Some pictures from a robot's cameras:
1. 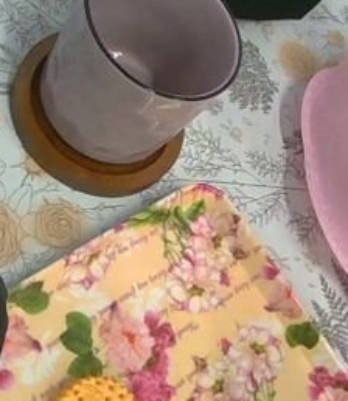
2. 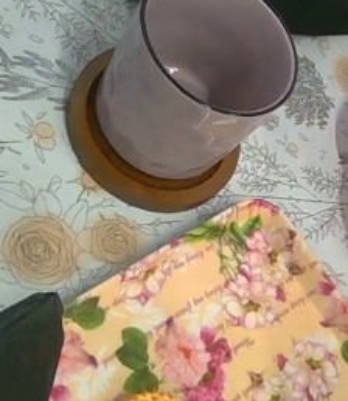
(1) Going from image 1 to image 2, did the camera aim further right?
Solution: no
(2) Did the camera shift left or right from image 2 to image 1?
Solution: right
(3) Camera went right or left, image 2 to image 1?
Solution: right
